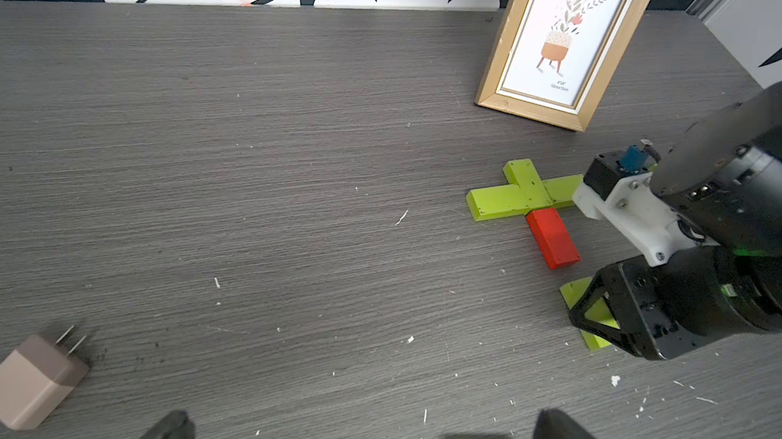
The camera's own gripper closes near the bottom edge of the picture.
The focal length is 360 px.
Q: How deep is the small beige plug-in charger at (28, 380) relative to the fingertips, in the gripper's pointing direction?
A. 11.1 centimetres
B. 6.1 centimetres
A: A
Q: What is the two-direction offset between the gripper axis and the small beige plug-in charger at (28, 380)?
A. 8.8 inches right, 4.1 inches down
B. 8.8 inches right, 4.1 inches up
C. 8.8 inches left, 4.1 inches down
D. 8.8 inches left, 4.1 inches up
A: C
